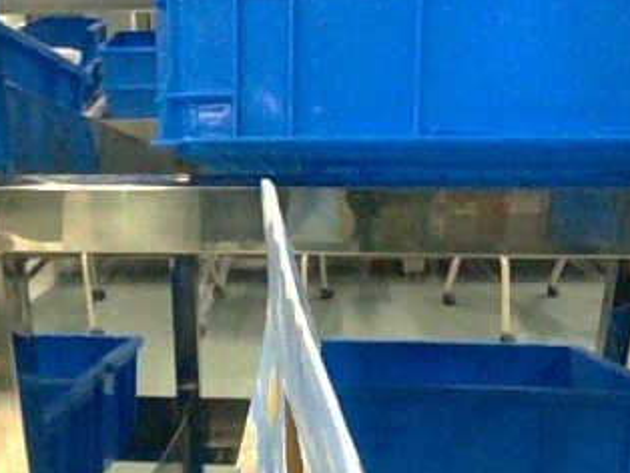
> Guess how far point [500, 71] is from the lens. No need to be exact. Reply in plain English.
It's about 43 centimetres away.
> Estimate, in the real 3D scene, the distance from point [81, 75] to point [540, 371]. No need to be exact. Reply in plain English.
80 centimetres
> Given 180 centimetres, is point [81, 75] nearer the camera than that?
Yes
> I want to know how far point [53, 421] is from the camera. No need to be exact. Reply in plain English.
77 centimetres or so.
